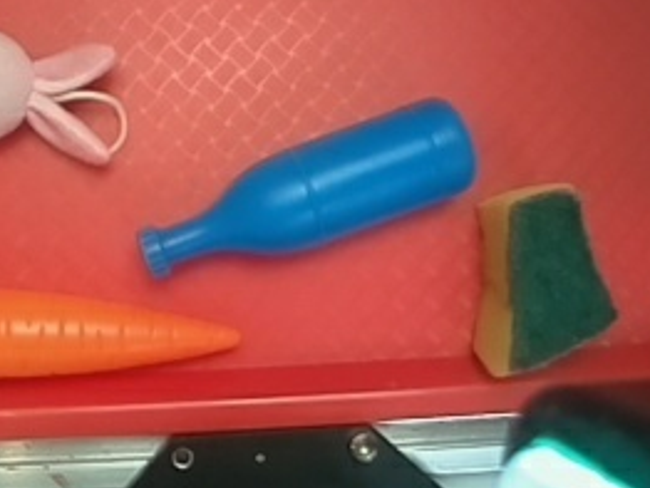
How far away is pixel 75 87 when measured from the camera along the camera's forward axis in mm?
262

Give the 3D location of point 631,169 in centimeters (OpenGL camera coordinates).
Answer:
(10.9, 2.7, -30.4)

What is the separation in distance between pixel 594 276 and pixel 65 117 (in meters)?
0.180

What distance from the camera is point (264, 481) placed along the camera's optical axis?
10.59 inches

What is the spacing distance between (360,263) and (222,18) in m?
0.098

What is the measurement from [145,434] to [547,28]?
0.654ft

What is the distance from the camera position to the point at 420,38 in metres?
0.293

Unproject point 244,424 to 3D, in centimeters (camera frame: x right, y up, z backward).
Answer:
(-2.6, -5.9, -26.9)

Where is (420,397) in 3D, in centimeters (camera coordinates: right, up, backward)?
(3.1, -5.0, -27.5)

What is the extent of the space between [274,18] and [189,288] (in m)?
0.099

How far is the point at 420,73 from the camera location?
293mm

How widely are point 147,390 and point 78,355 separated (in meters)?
0.026

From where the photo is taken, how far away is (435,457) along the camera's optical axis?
0.288m

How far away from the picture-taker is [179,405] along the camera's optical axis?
0.867 ft

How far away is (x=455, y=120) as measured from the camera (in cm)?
26.9

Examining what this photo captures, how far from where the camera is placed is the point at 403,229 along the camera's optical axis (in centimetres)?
29.0

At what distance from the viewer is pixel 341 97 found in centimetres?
28.9

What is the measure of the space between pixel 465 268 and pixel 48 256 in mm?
145
